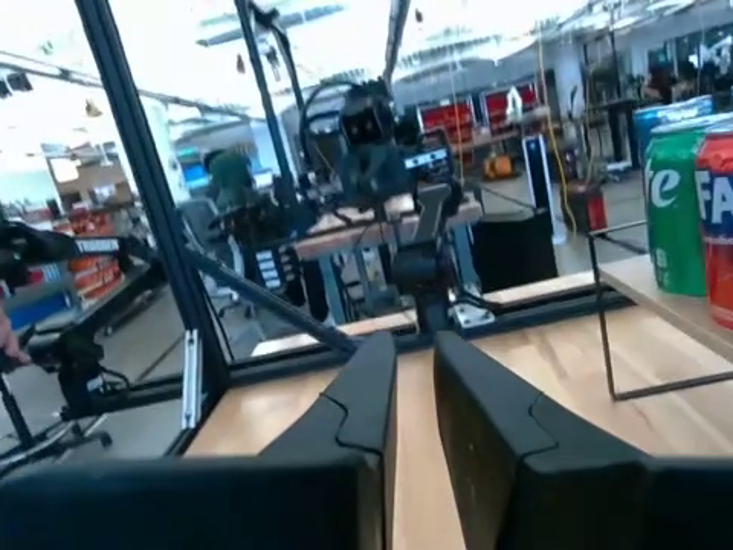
[request] Which is closest to the camera between the spot at pixel (384, 153) and the spot at pixel (67, 512)?
[reply] It looks like the spot at pixel (67, 512) is nearer.
[request] Compute the depth difference, the spot at pixel (303, 240) minus the spot at pixel (553, 315).
[reply] Around 1.46 metres deeper.
[request] Estimate depth: the spot at pixel (3, 451).
[reply] Around 2.52 metres.
[request] Is the spot at pixel (25, 112) less than 6 metres out from the lens? (yes/no)
[reply] yes
[request] How far away from the viewer does the spot at pixel (78, 203) sit?
[reply] Around 4.48 metres.
